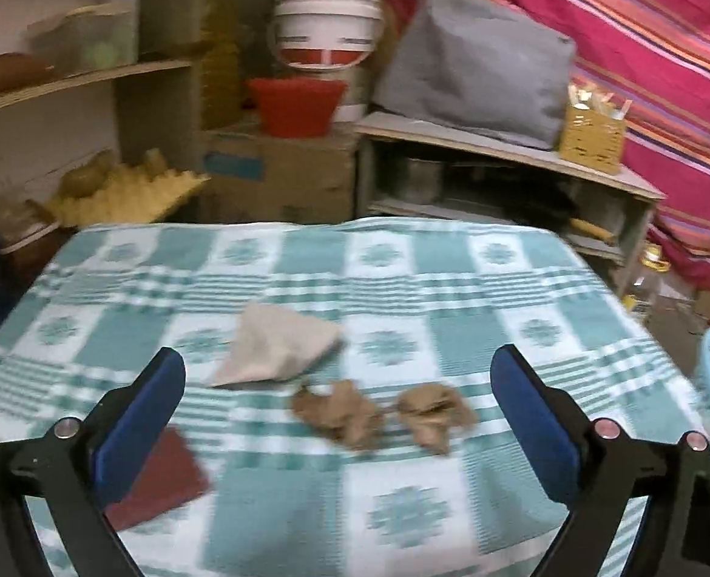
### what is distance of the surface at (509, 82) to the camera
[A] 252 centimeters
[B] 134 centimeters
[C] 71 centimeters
[C] 71 centimeters

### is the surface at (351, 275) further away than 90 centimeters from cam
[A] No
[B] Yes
[A] No

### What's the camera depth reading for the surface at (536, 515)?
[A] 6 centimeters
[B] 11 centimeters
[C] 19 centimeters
[C] 19 centimeters

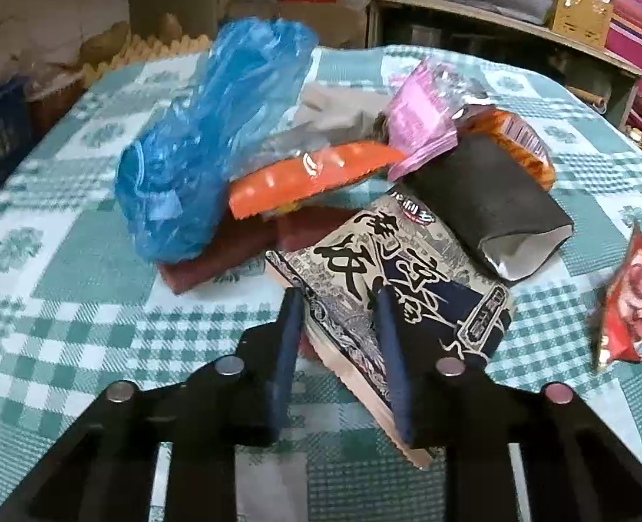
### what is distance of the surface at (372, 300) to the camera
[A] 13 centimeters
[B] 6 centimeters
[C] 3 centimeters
[A] 13 centimeters

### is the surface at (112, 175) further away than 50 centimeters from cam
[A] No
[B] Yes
[A] No

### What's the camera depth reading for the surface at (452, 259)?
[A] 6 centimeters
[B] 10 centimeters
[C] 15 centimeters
[C] 15 centimeters

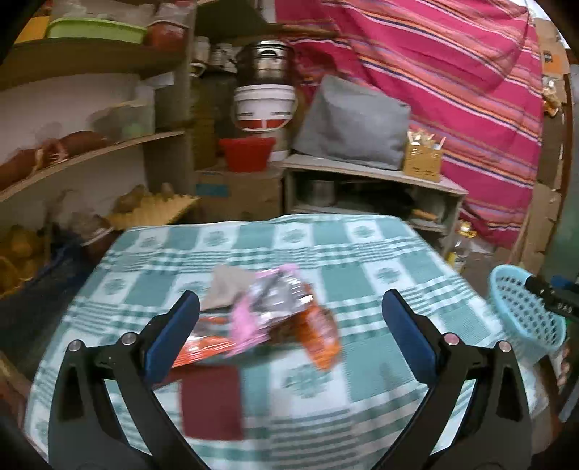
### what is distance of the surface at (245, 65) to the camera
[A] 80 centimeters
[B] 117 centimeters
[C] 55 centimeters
[A] 80 centimeters

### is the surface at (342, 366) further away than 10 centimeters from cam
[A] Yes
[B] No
[A] Yes

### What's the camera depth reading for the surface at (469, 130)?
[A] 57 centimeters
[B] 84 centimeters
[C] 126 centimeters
[B] 84 centimeters

